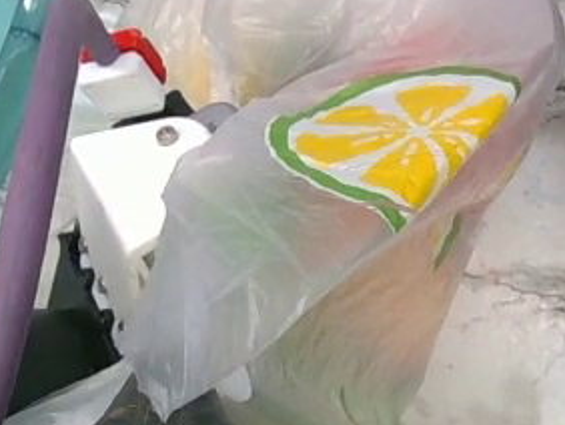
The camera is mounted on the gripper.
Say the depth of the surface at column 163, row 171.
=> 7.9 in.
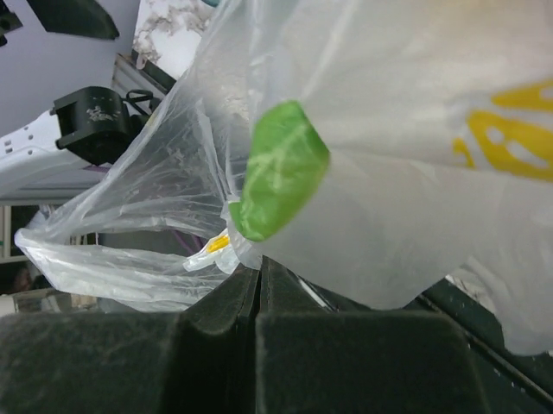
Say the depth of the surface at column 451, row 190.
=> 5.6 in.
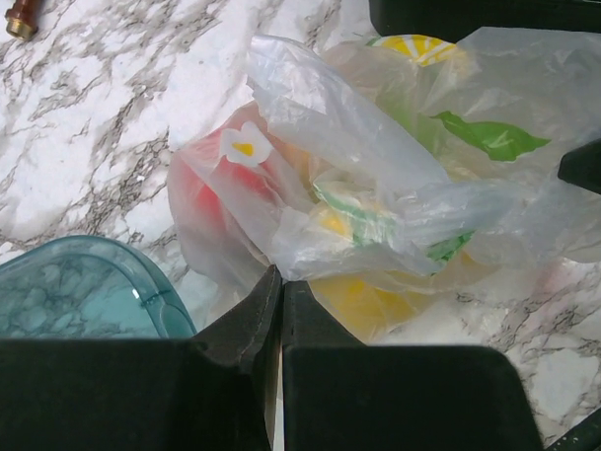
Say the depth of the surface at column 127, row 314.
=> 14.4 in.
